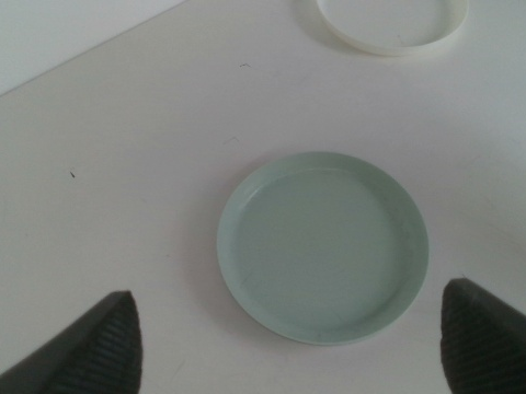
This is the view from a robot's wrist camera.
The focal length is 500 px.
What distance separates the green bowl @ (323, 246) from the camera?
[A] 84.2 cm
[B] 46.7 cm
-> B
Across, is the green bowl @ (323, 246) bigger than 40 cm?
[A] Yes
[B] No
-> B
